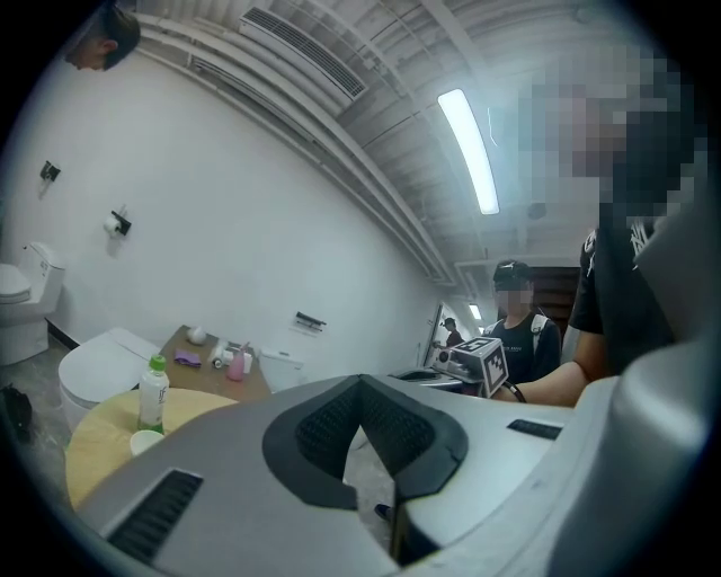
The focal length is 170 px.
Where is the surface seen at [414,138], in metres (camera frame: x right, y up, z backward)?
(0.505, 1.413, -1.253)

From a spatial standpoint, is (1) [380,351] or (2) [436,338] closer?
(1) [380,351]

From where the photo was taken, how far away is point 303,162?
4.687 feet

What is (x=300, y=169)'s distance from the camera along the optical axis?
55.75 inches

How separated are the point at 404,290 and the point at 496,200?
5.643 feet

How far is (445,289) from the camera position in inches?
145.79

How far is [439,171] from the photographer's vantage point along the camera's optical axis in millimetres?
1483

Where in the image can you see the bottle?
[153, 394]

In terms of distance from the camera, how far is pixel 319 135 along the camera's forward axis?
3.798 ft

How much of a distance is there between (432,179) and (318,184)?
4.027 feet

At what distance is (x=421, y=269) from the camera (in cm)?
295.9

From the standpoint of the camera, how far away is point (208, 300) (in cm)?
100.6

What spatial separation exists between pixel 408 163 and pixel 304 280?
63.53 inches

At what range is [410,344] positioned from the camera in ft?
9.22

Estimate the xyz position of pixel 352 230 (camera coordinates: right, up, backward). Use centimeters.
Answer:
(-9.2, 65.8, -187.4)

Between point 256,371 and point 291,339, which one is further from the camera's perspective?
point 291,339

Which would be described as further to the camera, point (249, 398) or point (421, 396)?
point (249, 398)

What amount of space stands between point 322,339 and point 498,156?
2398 millimetres
